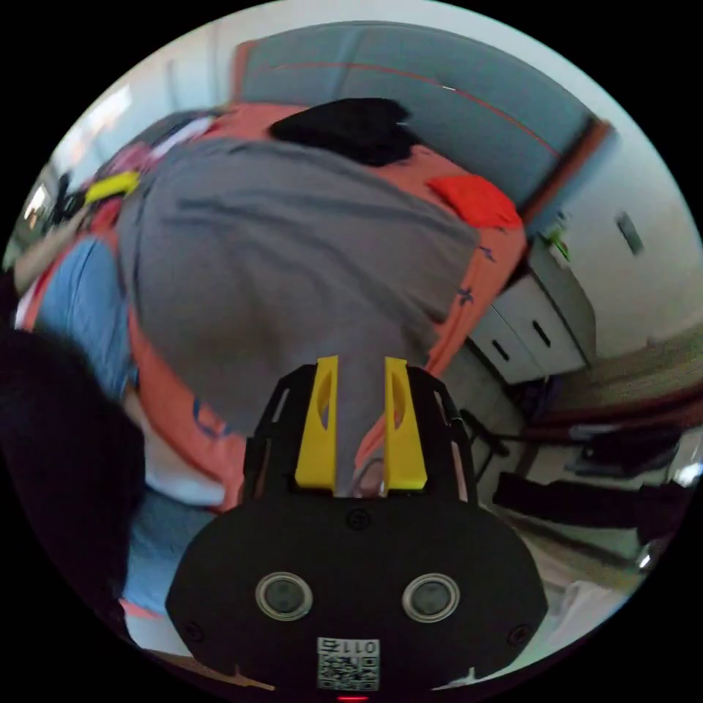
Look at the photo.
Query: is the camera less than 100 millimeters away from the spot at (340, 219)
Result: no
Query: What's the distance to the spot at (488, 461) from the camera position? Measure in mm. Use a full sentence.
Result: From where the picture was taken, the spot at (488, 461) is about 918 millimeters away.
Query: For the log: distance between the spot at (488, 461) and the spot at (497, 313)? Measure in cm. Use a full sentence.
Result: From the spot at (488, 461) to the spot at (497, 313) it is 79.0 centimeters.
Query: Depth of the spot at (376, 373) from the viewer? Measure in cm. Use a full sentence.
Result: The distance between the lens and the spot at (376, 373) is 28.4 centimeters.
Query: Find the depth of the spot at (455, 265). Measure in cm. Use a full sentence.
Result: Measured from the camera, the spot at (455, 265) is 36.5 centimeters away.
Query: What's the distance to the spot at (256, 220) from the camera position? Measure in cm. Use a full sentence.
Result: Looking through the camera, the spot at (256, 220) is about 32.3 centimeters away.
